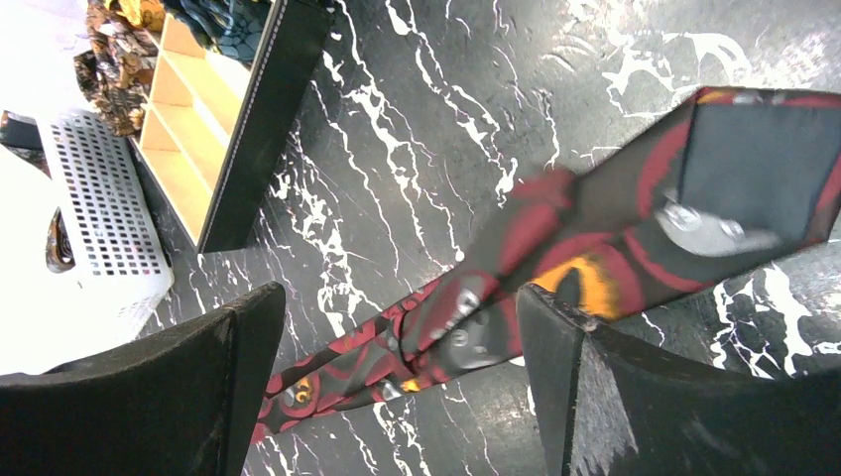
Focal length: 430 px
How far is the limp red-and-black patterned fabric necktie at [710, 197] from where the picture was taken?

Around 0.179 m.

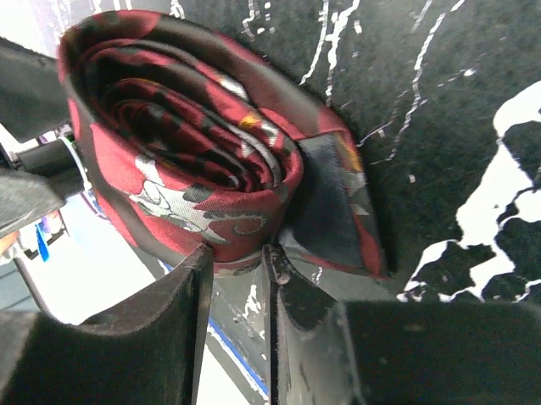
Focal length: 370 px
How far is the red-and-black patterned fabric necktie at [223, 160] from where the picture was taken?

Around 0.141 m.

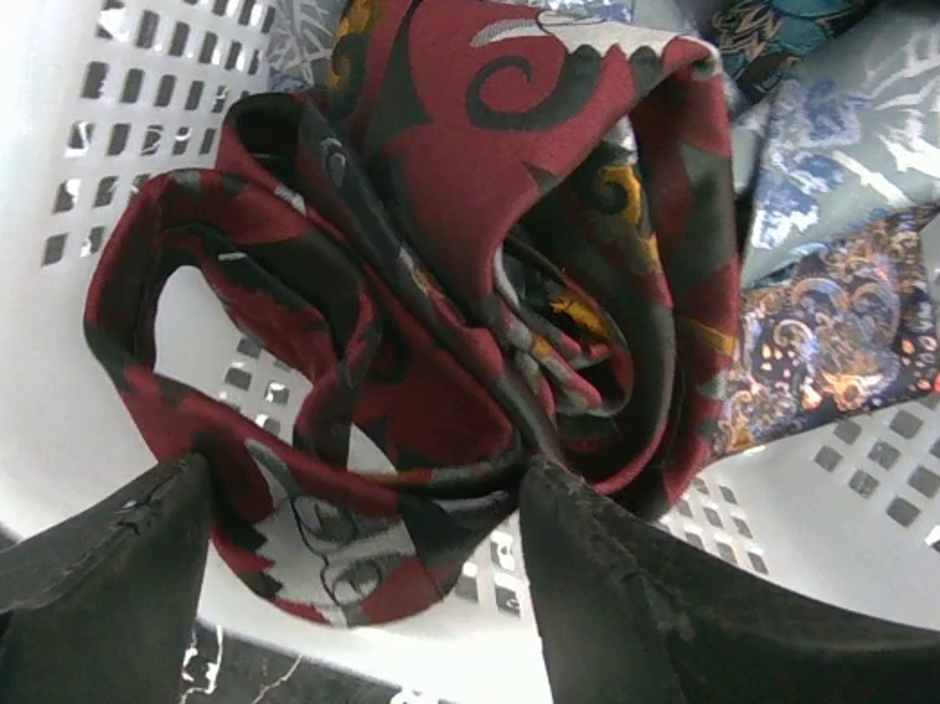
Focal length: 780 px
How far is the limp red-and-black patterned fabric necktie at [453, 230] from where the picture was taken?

Around 0.132 m.

